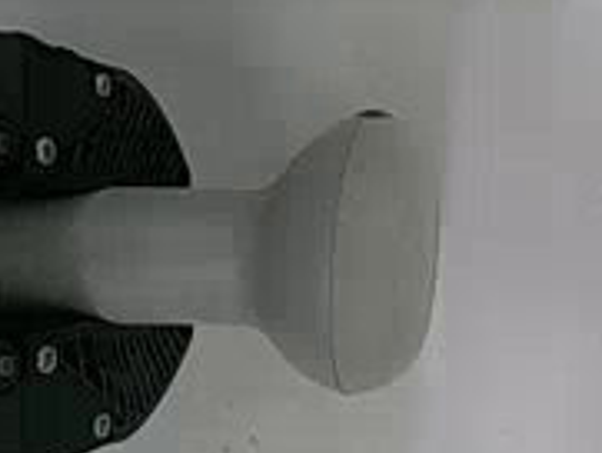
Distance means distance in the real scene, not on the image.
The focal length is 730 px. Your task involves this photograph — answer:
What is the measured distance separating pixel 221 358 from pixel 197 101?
8.0 cm

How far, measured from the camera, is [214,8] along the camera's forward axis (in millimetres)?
224

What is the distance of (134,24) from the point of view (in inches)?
8.63

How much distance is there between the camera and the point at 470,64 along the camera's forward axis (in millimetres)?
247

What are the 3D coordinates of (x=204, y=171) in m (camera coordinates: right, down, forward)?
(-0.028, -0.017, 0.228)

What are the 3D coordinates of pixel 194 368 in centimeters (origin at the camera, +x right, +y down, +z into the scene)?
(-3.2, 4.4, 23.3)

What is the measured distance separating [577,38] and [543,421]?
0.15 metres

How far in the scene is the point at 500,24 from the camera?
249mm

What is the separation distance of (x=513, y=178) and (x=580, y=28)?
6.2cm

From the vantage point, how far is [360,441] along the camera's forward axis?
250 mm

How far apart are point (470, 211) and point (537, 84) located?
0.173 ft

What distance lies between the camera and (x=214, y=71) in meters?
0.23

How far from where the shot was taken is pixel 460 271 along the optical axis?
9.97 inches

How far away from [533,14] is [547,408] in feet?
0.49

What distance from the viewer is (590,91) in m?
0.26

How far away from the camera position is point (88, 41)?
0.22 m

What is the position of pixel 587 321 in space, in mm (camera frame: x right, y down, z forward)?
(112, 37, 270)
